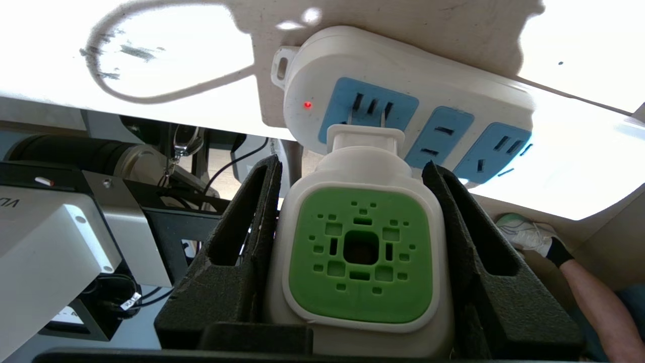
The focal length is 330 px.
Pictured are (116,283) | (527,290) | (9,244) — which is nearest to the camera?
(527,290)

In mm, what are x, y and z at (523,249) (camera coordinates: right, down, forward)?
(749, 253, 1220)

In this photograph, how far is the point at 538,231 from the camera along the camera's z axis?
120.8 centimetres

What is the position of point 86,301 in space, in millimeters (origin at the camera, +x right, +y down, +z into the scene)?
(-318, 158, 427)

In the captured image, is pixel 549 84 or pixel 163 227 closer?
pixel 549 84

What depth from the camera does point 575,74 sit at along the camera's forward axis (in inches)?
5.56

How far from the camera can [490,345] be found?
6.4cm

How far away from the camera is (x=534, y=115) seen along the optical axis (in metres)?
0.133

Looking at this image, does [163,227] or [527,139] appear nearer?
[527,139]

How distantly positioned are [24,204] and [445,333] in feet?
1.460

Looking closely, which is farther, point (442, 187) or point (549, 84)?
point (549, 84)

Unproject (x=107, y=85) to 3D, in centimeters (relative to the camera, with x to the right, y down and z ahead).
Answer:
(-11.4, -5.1, 16.8)

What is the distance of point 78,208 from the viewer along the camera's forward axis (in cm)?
35.7

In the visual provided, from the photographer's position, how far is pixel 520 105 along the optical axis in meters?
0.131

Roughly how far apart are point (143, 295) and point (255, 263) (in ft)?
1.624

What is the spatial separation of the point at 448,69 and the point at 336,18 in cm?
5.1

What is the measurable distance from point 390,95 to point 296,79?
0.124 ft

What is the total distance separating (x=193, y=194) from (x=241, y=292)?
345mm

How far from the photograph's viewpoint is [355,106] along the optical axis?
0.134 meters

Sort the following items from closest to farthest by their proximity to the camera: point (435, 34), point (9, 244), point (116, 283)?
point (435, 34), point (9, 244), point (116, 283)

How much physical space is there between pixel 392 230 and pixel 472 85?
82mm

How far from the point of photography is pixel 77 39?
14.8cm

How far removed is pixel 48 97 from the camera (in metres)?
0.181
